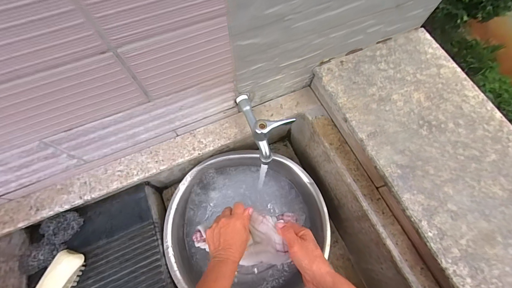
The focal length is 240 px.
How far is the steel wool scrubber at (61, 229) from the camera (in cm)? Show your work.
Edges: (43, 238), (83, 218)
True size ≈ 9.0 cm
Size in the image = √((83 - 43)² + (238 - 218)²) = 45 px
Distance = focal length · true size / size in the image = 240 · 9.0 / 45 = 48.0 cm
